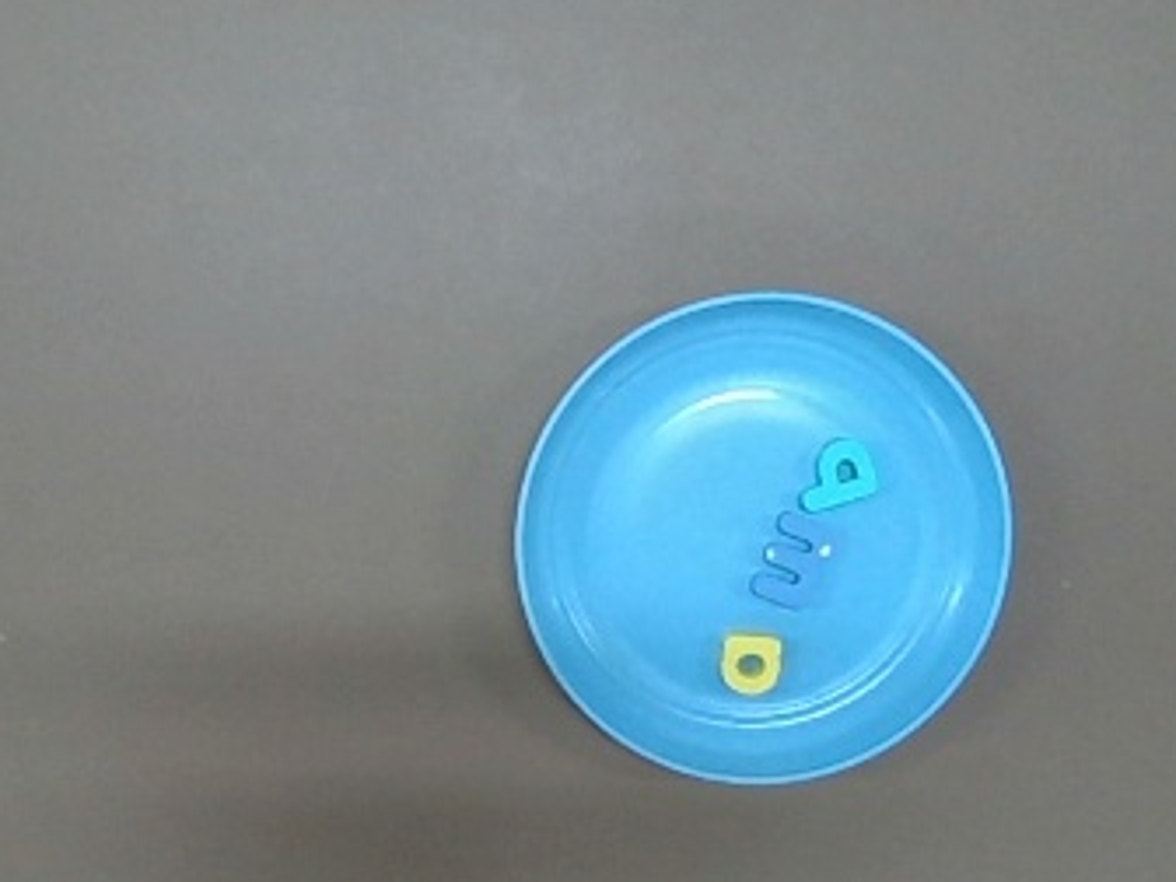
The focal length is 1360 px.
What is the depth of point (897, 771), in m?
0.573
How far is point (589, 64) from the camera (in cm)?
54.3
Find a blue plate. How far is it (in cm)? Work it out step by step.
Position in the image: (764, 498)
Edge pixels: (519, 539), (1009, 539)
Span in pixels = 1009 − 519 = 490 px
True span ≈ 19.5 cm
Distance from the camera = focal length × true span ÷ span in pixels = 1360 × 19.5 ÷ 490 = 54.1 cm
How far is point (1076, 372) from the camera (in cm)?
55.5
